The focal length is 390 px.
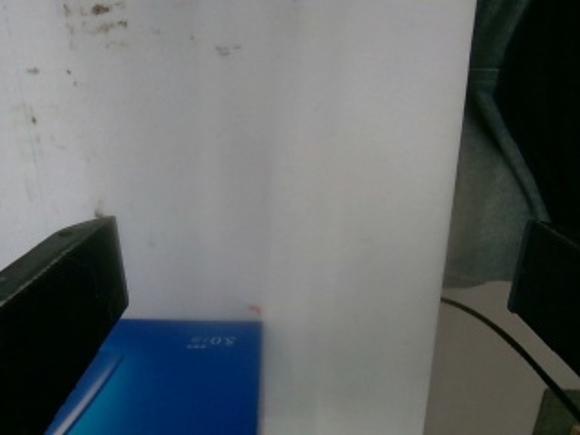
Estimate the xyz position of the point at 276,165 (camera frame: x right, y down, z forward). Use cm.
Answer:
(-1.0, -3.6, 27.7)

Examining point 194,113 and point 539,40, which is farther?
point 539,40

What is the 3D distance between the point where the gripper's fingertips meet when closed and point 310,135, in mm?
171

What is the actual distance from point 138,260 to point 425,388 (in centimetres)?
26.0

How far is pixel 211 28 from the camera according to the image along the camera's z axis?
0.250m

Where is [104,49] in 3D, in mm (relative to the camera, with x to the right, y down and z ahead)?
(-121, -109, 251)

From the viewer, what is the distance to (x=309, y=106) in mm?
267

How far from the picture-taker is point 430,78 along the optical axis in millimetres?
266

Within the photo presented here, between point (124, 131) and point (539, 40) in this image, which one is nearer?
point (124, 131)

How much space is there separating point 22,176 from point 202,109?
0.137 m

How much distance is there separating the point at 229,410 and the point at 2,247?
209 mm

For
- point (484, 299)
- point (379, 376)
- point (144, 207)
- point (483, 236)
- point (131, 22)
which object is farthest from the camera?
point (484, 299)

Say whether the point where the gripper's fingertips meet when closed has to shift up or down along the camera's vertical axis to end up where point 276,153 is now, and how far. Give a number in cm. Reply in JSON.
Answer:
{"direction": "up", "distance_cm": 5.2}

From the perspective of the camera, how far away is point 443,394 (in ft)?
3.844

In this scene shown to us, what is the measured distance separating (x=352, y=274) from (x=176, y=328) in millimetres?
140

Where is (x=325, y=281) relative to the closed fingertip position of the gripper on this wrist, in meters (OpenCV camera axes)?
(0.021, 0.042, 0.191)

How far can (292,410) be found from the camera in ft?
1.108

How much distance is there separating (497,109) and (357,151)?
0.181 metres

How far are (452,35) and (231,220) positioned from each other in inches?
7.63

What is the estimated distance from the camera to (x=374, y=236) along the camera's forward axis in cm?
29.6

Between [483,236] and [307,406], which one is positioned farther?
[483,236]

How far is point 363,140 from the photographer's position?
27.5cm

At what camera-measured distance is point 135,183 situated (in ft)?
0.906

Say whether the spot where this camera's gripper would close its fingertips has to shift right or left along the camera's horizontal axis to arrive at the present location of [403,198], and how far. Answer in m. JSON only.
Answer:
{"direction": "right", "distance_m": 0.076}

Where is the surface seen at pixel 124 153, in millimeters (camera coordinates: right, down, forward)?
(-116, -45, 270)

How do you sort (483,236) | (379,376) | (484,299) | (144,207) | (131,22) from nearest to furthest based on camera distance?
(131,22)
(144,207)
(379,376)
(483,236)
(484,299)

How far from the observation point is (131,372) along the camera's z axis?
0.249 metres
